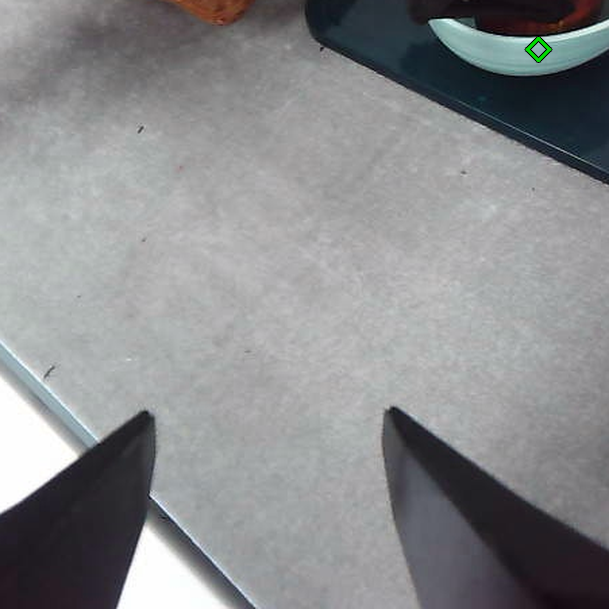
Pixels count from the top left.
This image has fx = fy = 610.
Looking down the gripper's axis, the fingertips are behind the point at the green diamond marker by 18 cm.
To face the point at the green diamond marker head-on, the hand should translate 12 cm to the right and 7 cm up.
